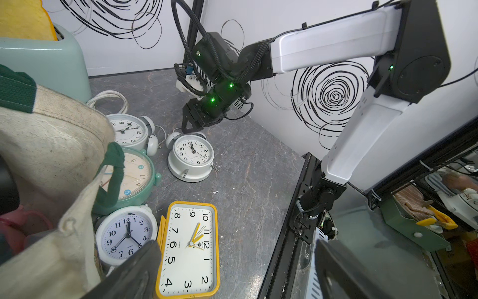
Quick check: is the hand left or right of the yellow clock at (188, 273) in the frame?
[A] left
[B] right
[B] right
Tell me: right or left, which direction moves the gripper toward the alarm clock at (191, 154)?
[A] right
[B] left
[B] left
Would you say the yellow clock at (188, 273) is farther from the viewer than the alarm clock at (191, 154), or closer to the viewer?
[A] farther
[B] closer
[B] closer
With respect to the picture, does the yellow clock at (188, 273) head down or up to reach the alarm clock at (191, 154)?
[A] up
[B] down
[A] up
